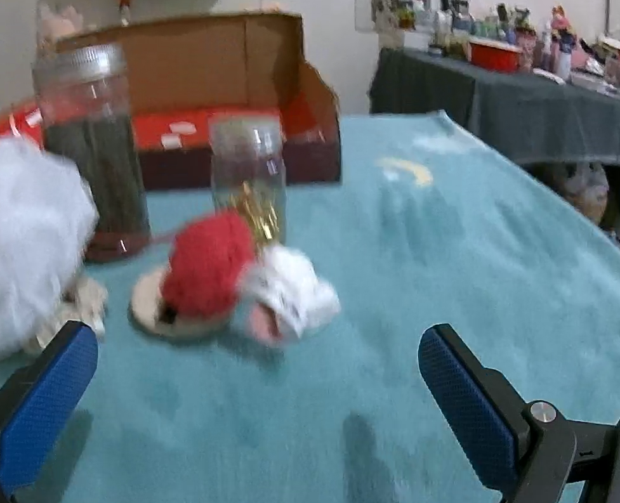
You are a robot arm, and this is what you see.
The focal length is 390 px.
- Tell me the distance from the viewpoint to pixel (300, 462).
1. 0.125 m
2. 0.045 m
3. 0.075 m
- 1. 0.125 m
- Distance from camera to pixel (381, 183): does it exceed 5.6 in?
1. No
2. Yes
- 2. Yes
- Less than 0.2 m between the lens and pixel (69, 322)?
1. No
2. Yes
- 2. Yes
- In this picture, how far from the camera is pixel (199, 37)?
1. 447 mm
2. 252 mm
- 1. 447 mm
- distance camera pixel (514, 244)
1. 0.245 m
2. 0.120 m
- 1. 0.245 m
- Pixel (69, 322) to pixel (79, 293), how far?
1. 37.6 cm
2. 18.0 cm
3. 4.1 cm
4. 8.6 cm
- 4. 8.6 cm
